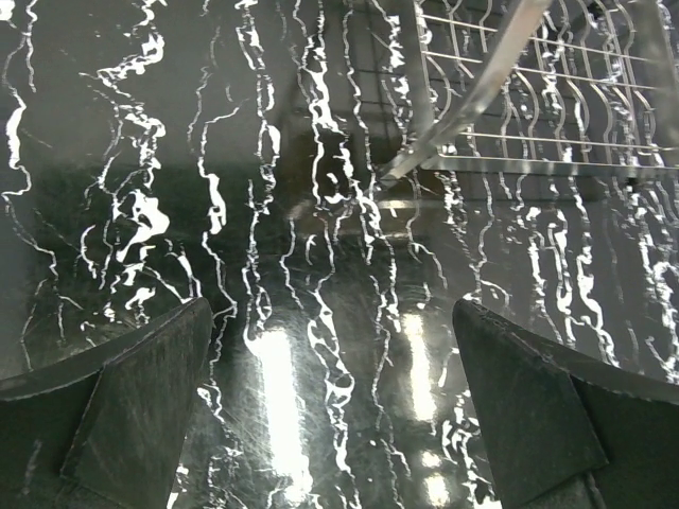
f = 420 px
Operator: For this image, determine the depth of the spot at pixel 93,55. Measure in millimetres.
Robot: 336 millimetres
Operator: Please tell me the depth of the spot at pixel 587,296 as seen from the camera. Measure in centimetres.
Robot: 48.5 centimetres
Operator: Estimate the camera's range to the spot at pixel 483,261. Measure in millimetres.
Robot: 440 millimetres
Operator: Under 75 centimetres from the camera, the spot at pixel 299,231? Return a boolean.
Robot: true
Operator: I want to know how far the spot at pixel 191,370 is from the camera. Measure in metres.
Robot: 0.127 metres
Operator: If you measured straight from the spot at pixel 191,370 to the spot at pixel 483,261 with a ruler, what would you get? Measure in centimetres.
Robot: 37.1 centimetres
